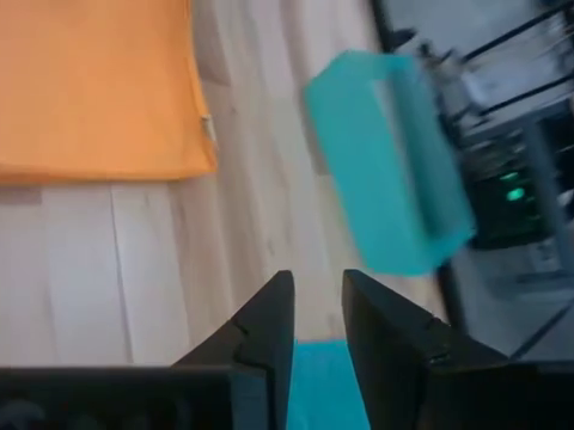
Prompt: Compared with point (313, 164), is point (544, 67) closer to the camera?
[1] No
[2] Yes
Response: [1] No

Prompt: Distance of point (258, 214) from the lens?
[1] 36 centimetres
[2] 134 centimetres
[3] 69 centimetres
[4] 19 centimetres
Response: [1] 36 centimetres

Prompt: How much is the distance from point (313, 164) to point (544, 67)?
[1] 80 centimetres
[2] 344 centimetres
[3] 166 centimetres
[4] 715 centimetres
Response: [2] 344 centimetres

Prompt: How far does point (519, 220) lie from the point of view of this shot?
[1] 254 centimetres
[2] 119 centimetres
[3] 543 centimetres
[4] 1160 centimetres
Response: [1] 254 centimetres

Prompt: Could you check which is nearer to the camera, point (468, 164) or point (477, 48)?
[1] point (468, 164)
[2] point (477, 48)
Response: [1] point (468, 164)

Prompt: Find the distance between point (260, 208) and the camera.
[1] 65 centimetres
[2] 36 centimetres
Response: [2] 36 centimetres

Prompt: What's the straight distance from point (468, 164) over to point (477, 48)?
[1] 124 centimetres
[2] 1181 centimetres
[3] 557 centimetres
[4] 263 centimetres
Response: [1] 124 centimetres

